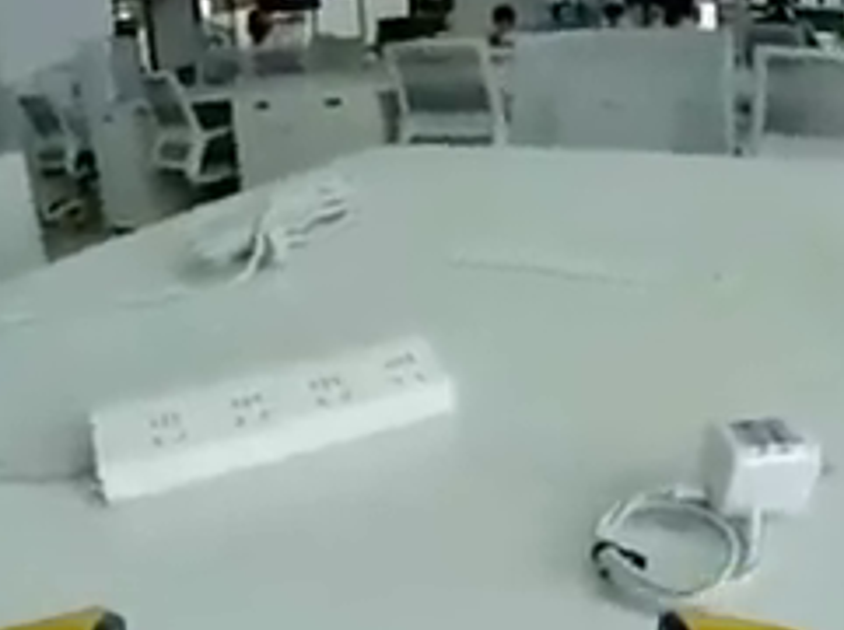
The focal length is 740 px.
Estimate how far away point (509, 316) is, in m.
0.545
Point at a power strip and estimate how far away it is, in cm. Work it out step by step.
Location: (278, 414)
Edge pixels: (96, 458), (447, 377)
Span in pixels = √((447 − 96)² + (458 − 377)²) = 360 px
Real span ≈ 19.6 cm
Distance from the camera = focal length × real span ÷ span in pixels = 740 × 19.6 ÷ 360 = 40.3 cm
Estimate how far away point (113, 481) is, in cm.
35.6
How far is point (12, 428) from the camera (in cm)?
44.1
